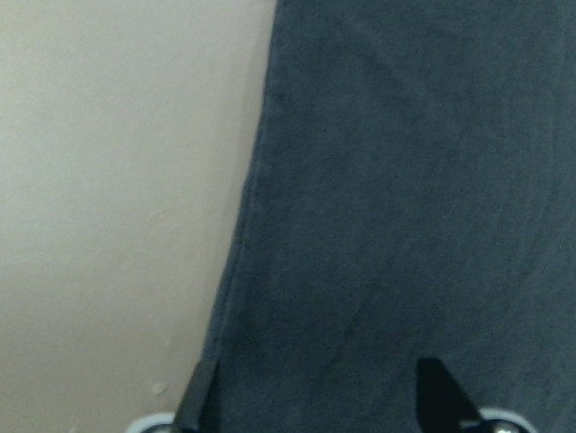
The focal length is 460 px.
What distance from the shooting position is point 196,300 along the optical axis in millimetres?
182

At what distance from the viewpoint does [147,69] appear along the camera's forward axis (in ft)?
0.636

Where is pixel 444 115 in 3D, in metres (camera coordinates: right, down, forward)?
(0.077, -0.050, 0.227)

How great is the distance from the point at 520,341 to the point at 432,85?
129mm

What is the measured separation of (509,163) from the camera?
0.236 metres

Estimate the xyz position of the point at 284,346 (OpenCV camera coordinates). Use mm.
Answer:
(-2, 52, 183)

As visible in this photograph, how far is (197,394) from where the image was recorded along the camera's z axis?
0.381 feet

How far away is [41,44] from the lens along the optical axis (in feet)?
0.598

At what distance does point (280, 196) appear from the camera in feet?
0.646

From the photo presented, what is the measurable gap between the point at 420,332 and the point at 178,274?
107 mm

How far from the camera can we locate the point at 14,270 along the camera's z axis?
164mm

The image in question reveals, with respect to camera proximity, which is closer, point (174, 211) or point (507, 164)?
point (174, 211)

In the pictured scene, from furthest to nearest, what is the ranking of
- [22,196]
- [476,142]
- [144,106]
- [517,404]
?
[476,142]
[517,404]
[144,106]
[22,196]

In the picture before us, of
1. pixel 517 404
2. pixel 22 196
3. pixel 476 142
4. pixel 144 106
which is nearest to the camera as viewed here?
pixel 22 196

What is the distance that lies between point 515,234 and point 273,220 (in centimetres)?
12.5

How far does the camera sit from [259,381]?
0.585 ft

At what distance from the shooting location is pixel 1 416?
157mm

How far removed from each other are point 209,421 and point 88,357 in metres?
0.074

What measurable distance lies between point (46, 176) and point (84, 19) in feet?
0.227

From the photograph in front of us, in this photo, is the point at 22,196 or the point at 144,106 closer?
the point at 22,196

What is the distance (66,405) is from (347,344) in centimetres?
10.8

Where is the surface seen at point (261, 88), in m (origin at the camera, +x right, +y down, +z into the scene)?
(-0.012, -0.059, 0.210)

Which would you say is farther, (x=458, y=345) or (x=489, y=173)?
(x=489, y=173)
